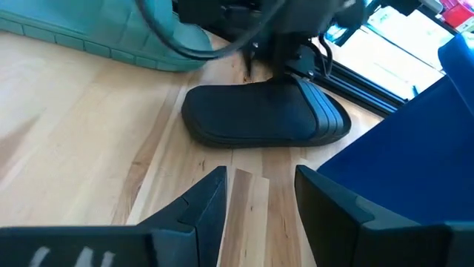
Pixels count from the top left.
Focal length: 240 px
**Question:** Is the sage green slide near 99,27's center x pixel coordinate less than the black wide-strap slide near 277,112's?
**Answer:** yes

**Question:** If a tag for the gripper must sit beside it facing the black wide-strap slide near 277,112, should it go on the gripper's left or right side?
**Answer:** right

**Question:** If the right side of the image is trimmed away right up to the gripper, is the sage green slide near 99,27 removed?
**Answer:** no

